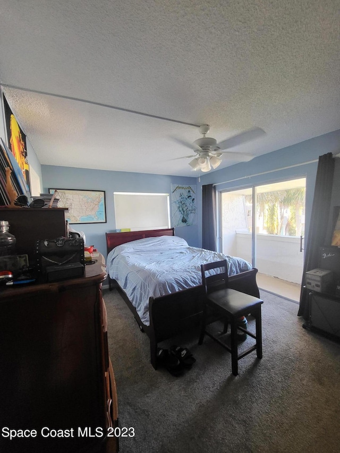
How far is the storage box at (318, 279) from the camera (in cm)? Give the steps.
Opposite edges: (304, 279), (332, 279)
Physical size ≈ 34.1 cm
Size in pixels = 332 − 304 = 28 px
Focal length ≈ 180 px
Depth = focal length × physical size / size in pixels = 180 × 34.1 / 28 = 219.2 cm
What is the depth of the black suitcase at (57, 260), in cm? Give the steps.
Opposite edges: (36, 260), (84, 260)
Physical size ≈ 22.7 cm
Size in pixels = 84 − 36 = 48 px
Depth = focal length × physical size / size in pixels = 180 × 22.7 / 48 = 85.1 cm
